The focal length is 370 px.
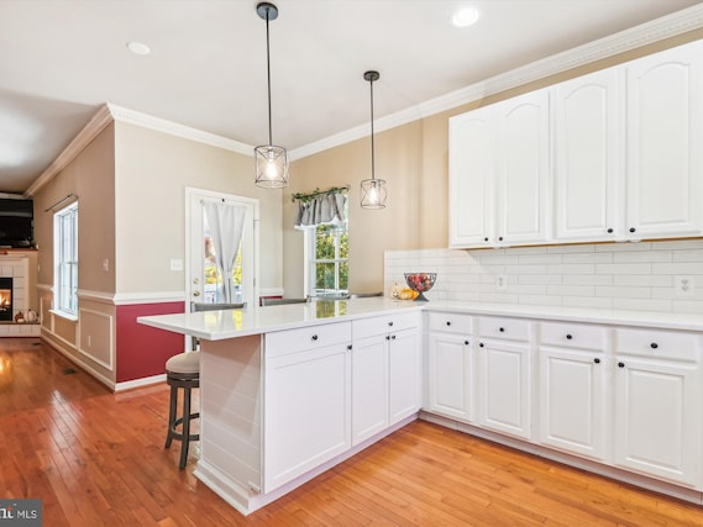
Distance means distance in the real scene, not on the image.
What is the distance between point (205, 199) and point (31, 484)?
9.88 feet

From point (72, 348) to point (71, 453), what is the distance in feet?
10.1

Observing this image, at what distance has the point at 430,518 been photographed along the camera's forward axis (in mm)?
1802

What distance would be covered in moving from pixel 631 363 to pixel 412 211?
2.15 meters

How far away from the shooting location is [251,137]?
14.6 feet

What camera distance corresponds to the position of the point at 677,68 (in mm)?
2053

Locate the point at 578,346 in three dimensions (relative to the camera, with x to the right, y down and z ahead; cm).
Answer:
(134, 49, 219)

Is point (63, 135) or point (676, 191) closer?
point (676, 191)

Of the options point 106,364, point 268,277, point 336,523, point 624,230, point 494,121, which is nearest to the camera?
point 336,523

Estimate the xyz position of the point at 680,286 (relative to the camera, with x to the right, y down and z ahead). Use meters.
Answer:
(2.02, 0.14, 2.27)

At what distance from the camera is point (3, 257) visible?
268 inches

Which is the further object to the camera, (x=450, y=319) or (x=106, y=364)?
(x=106, y=364)

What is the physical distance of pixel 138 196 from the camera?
12.4 feet

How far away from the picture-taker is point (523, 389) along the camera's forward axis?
2388mm

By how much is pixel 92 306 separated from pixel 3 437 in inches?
70.8

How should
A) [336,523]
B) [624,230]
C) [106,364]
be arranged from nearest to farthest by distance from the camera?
[336,523]
[624,230]
[106,364]

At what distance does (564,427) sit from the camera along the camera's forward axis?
2.24 m

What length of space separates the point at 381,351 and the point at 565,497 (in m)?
1.27

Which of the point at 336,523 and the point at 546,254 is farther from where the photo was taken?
the point at 546,254

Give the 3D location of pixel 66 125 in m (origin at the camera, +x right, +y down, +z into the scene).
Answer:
(-3.12, -1.51, 4.06)

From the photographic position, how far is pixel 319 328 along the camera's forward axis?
81.8 inches

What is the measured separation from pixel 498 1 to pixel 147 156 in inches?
135

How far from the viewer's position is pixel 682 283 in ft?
7.42
